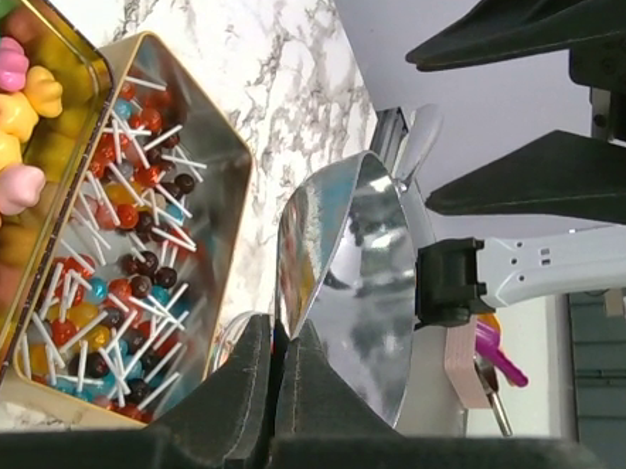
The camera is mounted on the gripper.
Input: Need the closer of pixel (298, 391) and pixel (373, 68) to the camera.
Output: pixel (298, 391)
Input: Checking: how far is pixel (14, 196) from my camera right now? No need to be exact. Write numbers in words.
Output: two hundred thirty-four millimetres
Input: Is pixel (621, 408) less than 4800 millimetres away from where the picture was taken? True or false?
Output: true
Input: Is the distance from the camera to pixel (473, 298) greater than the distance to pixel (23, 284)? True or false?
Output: true
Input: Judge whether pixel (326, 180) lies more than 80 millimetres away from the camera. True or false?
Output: true
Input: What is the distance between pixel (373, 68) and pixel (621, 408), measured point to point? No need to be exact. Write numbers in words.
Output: two thousand three hundred one millimetres
